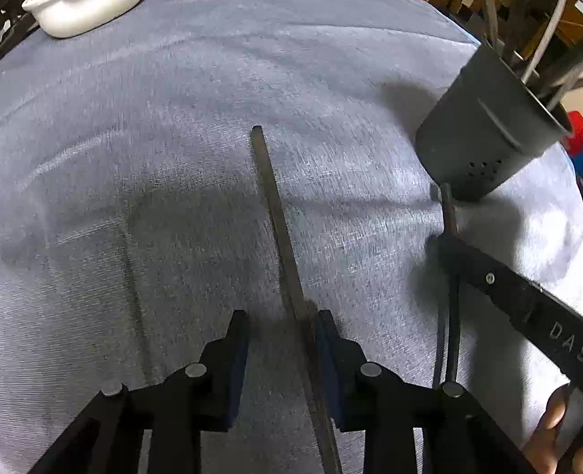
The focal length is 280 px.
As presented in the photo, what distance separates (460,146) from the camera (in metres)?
0.136

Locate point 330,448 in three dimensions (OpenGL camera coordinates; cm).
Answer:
(2.0, -10.1, -10.5)

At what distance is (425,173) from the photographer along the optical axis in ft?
0.565

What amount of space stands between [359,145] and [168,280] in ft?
0.456

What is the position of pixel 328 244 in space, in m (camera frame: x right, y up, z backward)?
(0.019, -0.004, -0.141)

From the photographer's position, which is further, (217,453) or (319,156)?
(319,156)

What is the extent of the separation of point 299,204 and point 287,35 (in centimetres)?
18.2

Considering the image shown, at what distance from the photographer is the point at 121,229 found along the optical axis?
0.412ft

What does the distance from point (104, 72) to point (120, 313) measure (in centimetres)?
20.2

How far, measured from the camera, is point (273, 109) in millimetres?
169

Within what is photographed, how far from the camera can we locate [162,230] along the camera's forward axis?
13.0cm

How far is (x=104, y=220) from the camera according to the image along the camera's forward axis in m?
0.125

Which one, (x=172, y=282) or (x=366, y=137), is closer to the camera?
(x=172, y=282)

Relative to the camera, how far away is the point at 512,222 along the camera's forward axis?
17.5 cm

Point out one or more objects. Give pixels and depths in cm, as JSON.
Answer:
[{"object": "dark grey perforated utensil holder", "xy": [492, 132], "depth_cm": 11.4}, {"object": "long flat dark utensil", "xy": [275, 209], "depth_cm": 14.3}, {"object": "thin round dark utensil", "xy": [445, 204], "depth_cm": 16.2}, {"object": "cloth", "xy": [144, 118], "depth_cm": 15.3}]

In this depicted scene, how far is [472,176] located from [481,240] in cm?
4.7

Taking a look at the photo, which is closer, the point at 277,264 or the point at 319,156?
the point at 277,264

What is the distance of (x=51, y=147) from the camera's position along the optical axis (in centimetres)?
13.5
